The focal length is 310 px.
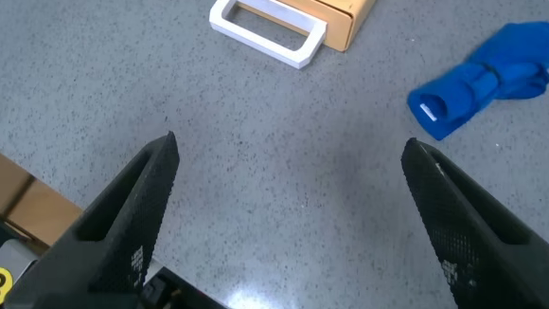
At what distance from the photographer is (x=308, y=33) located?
0.416m

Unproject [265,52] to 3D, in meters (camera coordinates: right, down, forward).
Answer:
(-0.012, -0.129, 0.394)

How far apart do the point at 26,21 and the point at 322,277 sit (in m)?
0.578

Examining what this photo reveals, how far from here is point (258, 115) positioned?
40.5 centimetres

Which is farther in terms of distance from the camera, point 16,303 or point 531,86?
point 531,86

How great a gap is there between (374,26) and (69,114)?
1.453ft

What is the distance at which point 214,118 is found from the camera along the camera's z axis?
0.408 metres

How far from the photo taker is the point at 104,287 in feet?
0.222

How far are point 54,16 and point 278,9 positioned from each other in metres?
0.358

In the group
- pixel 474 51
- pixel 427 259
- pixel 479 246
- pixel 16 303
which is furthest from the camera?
pixel 474 51

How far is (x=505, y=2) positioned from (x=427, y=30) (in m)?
0.111

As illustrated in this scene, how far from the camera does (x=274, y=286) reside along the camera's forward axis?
13.84 inches

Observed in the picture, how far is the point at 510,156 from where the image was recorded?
0.369m

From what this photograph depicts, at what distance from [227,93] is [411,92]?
232 mm

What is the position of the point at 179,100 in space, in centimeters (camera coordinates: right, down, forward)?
(-13.0, -7.3, 41.8)

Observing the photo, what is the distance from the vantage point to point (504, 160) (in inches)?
14.52

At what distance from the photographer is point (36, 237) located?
423 millimetres

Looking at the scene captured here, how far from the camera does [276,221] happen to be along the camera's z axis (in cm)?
37.0

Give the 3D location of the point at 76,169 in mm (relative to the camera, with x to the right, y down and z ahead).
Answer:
(-268, 20, 405)

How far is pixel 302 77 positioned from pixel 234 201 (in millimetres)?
186

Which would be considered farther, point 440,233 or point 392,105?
point 392,105

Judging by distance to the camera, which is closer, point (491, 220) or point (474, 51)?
point (491, 220)

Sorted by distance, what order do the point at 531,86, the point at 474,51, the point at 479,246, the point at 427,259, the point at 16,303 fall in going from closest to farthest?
the point at 16,303 < the point at 479,246 < the point at 427,259 < the point at 531,86 < the point at 474,51
